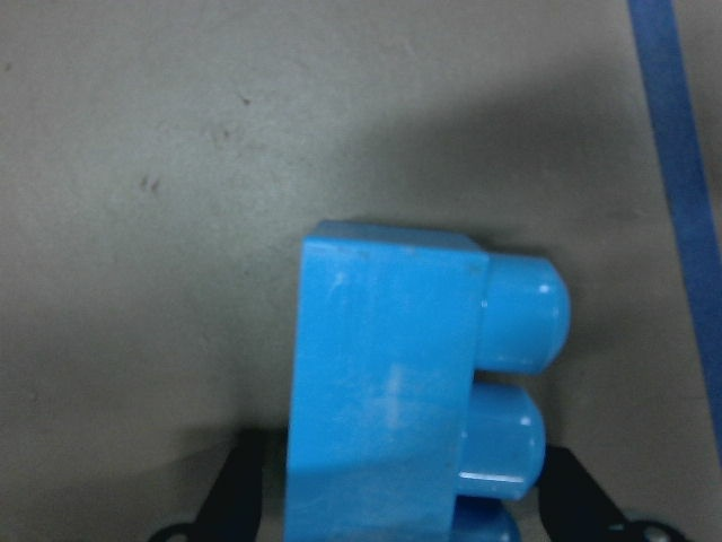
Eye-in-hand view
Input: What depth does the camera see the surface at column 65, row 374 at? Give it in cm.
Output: approximately 14.7 centimeters
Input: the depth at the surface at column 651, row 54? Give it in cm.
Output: approximately 12.4 centimeters
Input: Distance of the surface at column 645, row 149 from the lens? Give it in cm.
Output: approximately 12.8 centimeters
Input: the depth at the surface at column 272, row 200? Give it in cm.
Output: approximately 13.4 centimeters
